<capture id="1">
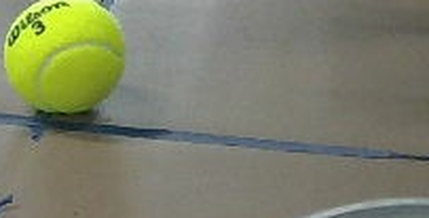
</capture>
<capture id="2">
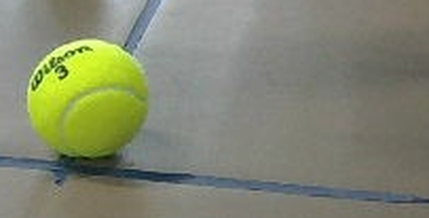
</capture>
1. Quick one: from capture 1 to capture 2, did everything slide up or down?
down
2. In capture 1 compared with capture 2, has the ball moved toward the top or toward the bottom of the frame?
toward the top
